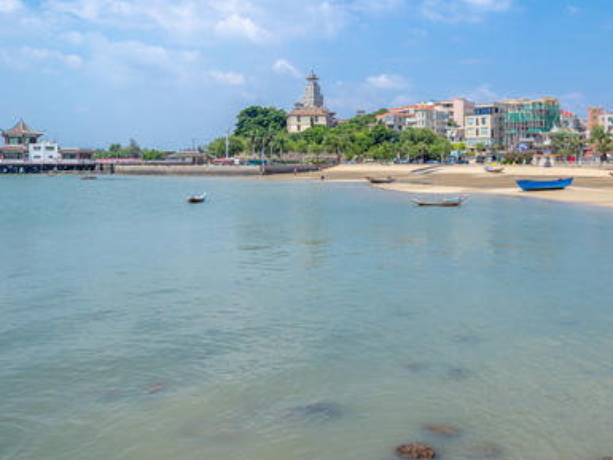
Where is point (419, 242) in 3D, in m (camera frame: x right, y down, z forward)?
(5.76, 0.60, 28.83)

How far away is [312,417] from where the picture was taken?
9.79 metres

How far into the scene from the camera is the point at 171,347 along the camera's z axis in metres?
13.6

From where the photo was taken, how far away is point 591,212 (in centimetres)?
4195

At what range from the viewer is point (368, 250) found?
87.7 ft

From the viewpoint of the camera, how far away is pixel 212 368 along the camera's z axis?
1216cm

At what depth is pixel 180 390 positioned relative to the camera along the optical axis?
439 inches

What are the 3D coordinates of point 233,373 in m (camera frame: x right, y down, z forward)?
(-1.38, 2.78, 11.85)

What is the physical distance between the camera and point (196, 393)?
10983mm

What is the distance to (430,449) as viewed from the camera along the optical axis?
8.49 m

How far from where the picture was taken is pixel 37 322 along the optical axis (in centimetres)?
1620
